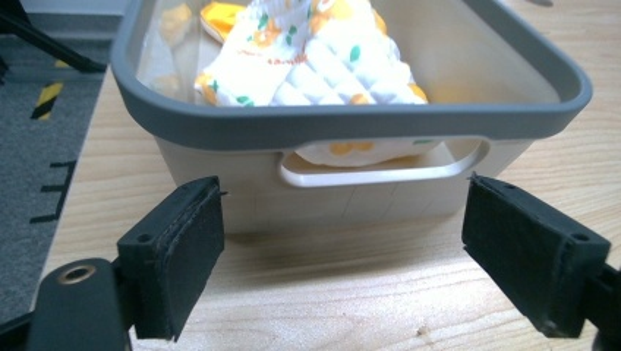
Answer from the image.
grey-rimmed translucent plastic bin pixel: (352, 116)
